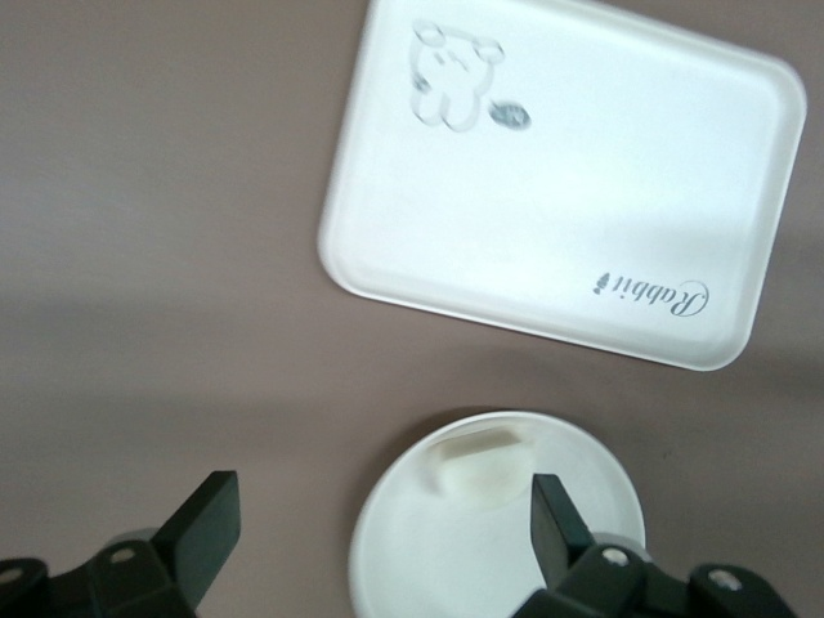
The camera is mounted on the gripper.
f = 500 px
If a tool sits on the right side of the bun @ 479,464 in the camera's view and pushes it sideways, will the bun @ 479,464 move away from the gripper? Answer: No.
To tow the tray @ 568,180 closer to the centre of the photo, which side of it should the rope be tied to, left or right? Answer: Left.
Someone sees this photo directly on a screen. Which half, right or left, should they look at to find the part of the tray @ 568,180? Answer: Right.
